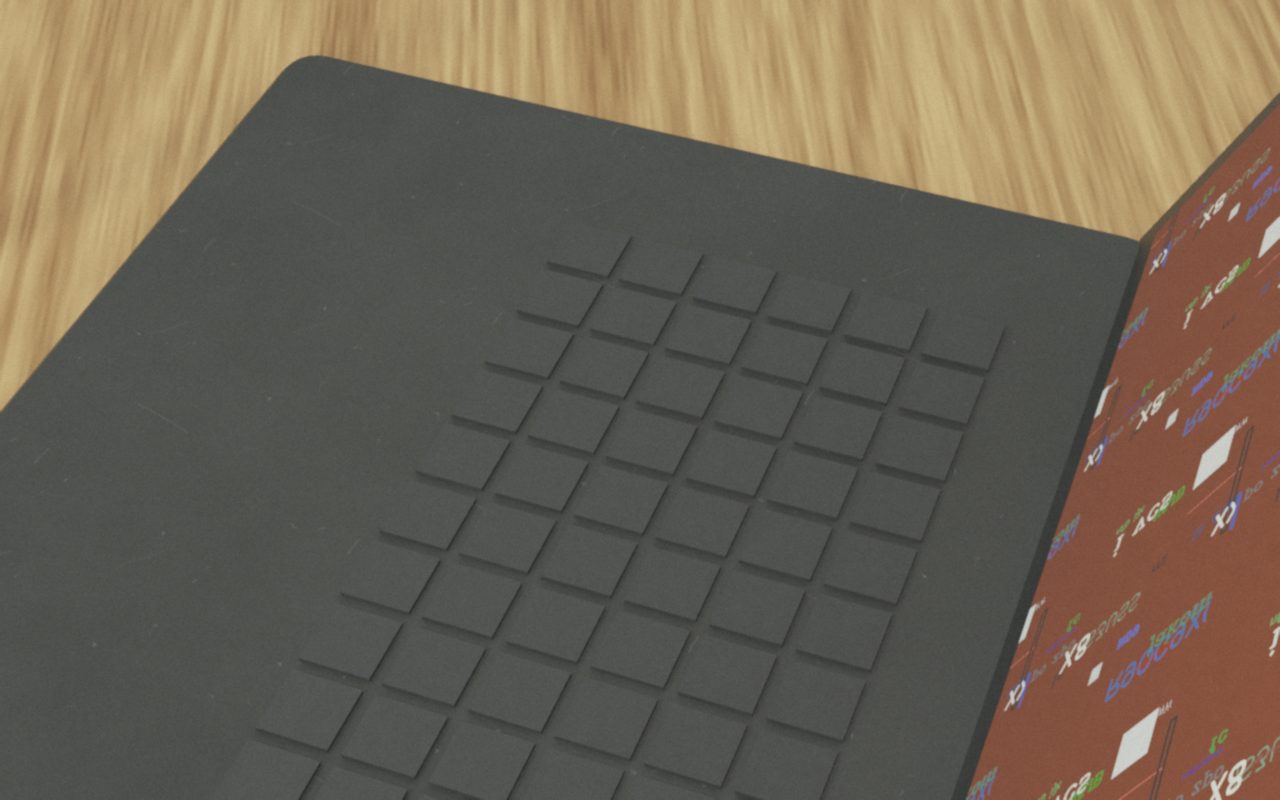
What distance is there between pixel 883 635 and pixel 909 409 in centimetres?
6.8

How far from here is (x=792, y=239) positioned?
21.99 inches

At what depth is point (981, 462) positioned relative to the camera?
1.650 ft

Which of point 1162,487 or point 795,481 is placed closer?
point 1162,487

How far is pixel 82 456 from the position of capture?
50.7cm

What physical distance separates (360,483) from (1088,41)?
10.35 inches

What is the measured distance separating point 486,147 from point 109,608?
172 mm

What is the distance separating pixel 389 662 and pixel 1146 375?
17.1 centimetres

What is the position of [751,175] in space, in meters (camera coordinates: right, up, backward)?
(0.029, 0.058, -0.577)

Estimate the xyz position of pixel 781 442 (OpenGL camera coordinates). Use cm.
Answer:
(3.2, -1.0, -50.8)

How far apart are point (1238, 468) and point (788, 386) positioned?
0.481 ft

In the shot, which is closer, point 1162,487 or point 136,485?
point 1162,487

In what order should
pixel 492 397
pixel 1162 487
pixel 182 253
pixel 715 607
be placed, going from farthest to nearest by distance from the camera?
pixel 182 253, pixel 492 397, pixel 715 607, pixel 1162 487

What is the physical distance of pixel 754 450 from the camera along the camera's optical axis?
505 millimetres

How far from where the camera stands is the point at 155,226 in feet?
1.852

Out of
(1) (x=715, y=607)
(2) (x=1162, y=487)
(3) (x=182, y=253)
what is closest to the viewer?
(2) (x=1162, y=487)

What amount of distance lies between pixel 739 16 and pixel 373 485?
8.49 inches

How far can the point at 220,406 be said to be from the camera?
0.518 meters

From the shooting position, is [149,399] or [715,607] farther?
[149,399]

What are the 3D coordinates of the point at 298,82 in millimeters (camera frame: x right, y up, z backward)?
(-92, 86, -607)

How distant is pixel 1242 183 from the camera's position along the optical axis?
499mm

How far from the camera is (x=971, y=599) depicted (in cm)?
47.4

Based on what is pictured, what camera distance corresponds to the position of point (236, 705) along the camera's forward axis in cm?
45.6
